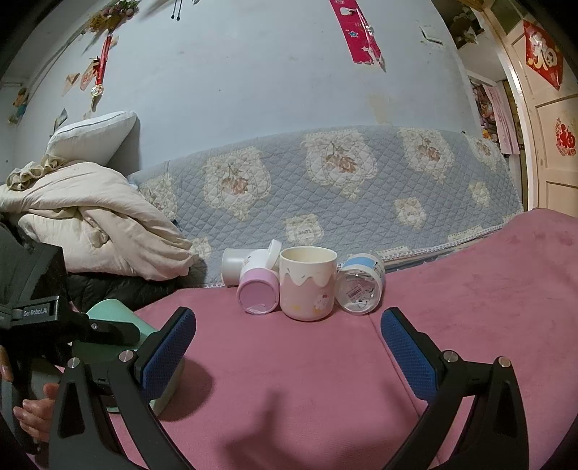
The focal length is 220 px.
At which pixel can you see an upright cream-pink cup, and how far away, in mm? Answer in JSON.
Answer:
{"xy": [307, 285], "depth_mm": 286}

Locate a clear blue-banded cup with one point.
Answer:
(359,285)

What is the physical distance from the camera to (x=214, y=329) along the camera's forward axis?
0.961 feet

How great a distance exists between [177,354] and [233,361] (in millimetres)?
167

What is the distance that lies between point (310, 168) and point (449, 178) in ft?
1.41

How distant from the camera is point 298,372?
20.9 centimetres

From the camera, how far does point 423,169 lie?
53.1 centimetres

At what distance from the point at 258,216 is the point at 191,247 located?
0.19m

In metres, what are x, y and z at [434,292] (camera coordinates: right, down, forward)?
(0.234, 0.078, 0.297)

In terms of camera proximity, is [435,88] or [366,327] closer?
[366,327]

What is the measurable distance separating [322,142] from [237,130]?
28.1 centimetres

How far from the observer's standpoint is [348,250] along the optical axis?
52.2cm

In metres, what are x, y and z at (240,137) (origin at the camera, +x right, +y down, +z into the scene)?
(-0.152, -0.339, 0.639)

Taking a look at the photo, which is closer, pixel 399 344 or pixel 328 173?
pixel 399 344

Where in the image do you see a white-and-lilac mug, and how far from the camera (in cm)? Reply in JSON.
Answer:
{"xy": [258, 289], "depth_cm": 32.0}

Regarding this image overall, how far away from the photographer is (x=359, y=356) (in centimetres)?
22.1

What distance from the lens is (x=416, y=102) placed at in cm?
57.0

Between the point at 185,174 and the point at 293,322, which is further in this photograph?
the point at 185,174

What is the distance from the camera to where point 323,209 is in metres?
0.55

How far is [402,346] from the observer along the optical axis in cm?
8.2
